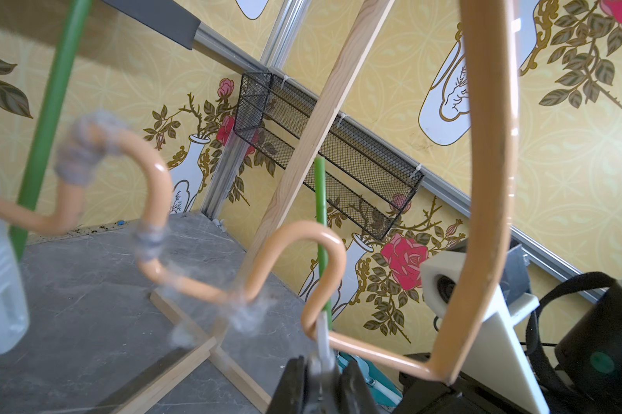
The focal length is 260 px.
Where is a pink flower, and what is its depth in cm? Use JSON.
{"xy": [402, 251], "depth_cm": 62.7}
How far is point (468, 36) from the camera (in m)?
0.06
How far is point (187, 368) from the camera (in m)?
0.37
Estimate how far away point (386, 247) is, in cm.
64.1
